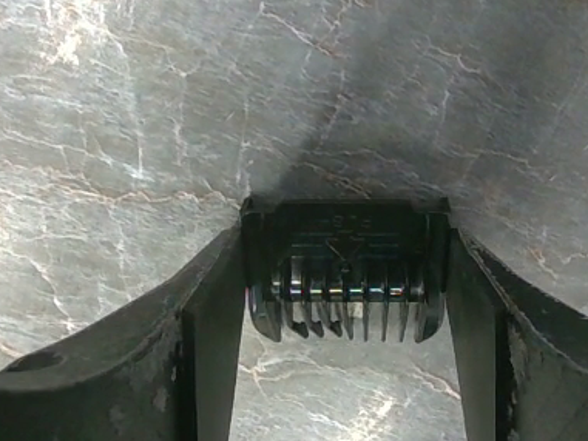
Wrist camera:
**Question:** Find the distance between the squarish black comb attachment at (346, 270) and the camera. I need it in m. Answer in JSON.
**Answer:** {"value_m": 0.143}

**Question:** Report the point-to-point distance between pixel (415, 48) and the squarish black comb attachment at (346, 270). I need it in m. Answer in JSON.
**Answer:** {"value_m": 0.054}

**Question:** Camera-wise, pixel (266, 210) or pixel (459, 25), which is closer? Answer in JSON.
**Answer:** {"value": "pixel (459, 25)"}

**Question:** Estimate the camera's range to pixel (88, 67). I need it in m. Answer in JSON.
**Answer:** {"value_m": 0.138}

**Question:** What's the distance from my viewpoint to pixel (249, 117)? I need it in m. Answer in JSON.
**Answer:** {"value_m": 0.140}

